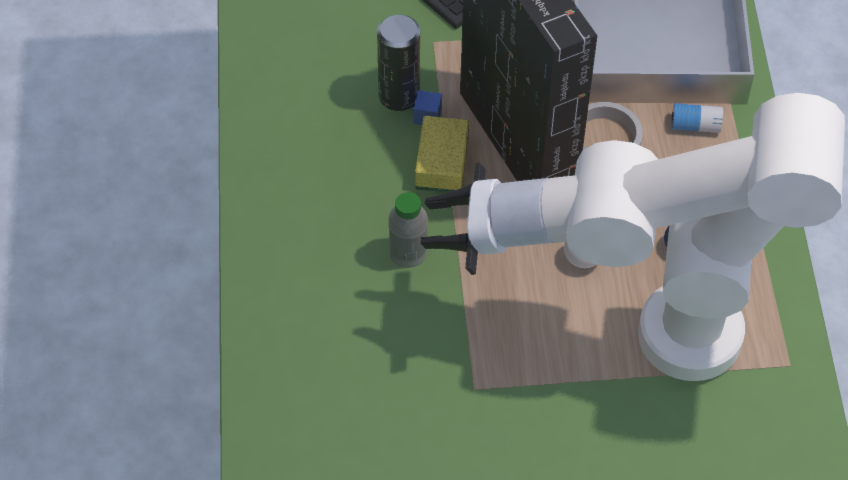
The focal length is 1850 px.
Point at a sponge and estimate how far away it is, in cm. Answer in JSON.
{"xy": [441, 154], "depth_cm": 226.8}
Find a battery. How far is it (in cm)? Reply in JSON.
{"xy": [697, 118], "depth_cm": 231.3}
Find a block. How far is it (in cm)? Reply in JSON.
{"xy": [426, 106], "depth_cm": 231.9}
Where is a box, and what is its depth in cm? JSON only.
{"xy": [529, 81], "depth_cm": 211.5}
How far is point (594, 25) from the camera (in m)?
2.43
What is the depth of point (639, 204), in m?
1.92
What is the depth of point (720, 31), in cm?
242.7
